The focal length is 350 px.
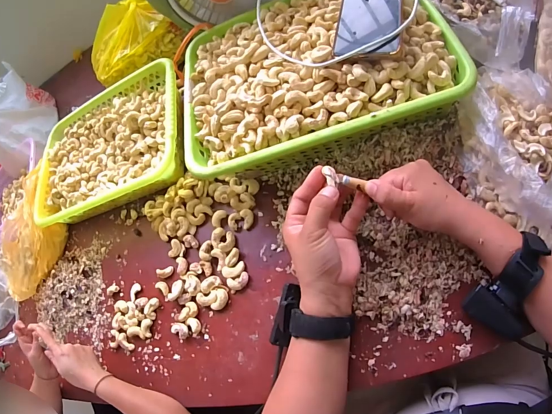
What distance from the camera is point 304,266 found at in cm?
31.5

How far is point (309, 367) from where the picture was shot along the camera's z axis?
0.981 ft

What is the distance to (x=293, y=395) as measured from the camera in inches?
11.63

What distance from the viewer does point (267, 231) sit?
43.3cm

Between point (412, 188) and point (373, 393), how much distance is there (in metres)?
0.308

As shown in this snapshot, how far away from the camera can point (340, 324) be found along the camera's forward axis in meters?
0.299

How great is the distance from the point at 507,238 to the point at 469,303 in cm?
7.3

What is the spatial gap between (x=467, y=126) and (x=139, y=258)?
0.480 metres

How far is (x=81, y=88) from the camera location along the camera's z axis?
0.809m

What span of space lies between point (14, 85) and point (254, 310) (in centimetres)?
83.9

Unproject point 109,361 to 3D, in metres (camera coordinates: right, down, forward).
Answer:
(-0.253, 0.242, 0.451)

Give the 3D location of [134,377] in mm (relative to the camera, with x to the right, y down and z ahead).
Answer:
(-199, 247, 422)

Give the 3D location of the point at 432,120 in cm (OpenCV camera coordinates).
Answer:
(18.6, -10.0, 36.8)

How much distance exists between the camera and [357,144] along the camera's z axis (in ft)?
1.317

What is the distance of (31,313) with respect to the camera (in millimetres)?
548

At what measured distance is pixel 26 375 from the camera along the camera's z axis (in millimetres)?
532

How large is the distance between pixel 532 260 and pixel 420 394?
224 millimetres

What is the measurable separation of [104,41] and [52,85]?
1.431 ft
